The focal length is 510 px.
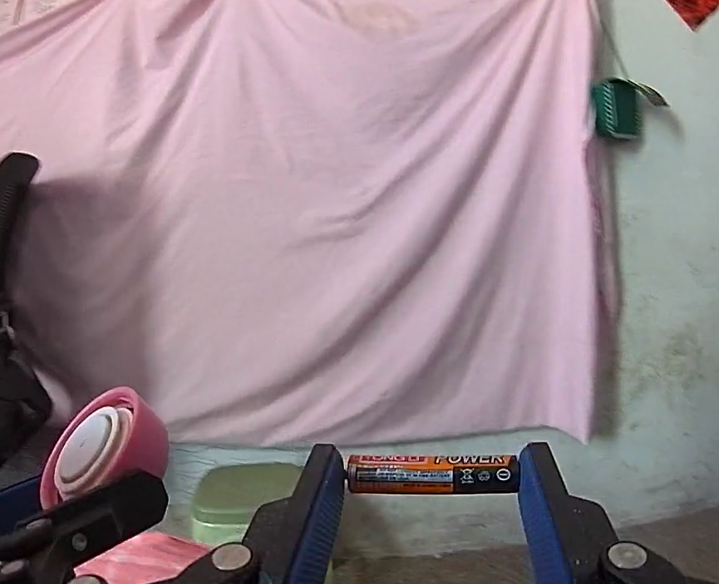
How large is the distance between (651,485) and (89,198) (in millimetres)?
1592

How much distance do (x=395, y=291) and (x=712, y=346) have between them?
0.858 m

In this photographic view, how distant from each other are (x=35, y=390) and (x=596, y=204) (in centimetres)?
125.6

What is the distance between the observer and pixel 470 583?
1.022 m

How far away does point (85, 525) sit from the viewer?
115 millimetres

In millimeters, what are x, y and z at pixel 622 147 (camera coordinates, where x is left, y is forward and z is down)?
(-616, 1073, -360)

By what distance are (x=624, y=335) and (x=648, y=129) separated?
521 mm

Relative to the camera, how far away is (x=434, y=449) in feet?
3.659

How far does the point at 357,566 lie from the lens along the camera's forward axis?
1.132 metres

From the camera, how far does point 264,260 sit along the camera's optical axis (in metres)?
1.072

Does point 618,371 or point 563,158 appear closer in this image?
point 563,158

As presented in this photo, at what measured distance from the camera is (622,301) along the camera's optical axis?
1.098 m

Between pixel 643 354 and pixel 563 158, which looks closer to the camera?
pixel 563 158

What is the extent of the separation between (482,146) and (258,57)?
0.536 metres

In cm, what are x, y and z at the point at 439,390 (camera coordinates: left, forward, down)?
(-17.2, 108.3, 21.2)

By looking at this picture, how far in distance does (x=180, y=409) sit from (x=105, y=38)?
3.020 ft

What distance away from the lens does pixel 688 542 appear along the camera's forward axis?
100.5 cm

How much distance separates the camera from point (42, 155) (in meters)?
1.060

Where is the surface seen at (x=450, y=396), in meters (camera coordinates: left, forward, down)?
(-0.197, 1.088, 0.229)

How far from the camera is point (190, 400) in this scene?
1.087 metres
